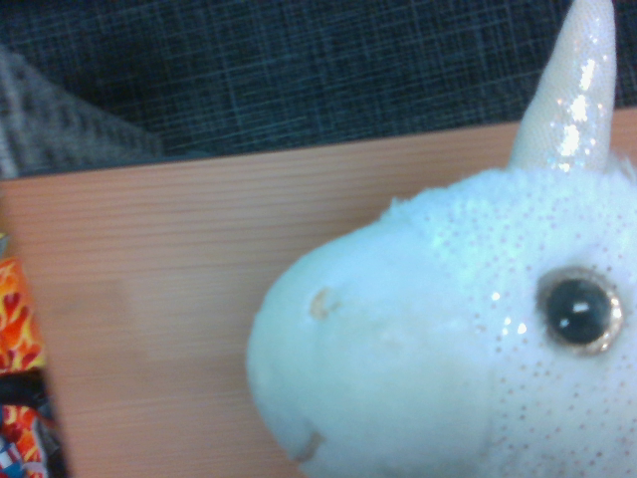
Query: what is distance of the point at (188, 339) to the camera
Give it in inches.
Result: 7.4
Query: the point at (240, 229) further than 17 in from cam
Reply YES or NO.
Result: NO.
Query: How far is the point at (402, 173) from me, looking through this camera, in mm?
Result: 177
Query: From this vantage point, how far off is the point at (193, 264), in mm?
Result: 188
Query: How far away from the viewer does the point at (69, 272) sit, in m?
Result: 0.192
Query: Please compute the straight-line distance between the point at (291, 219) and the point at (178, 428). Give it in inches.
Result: 2.9
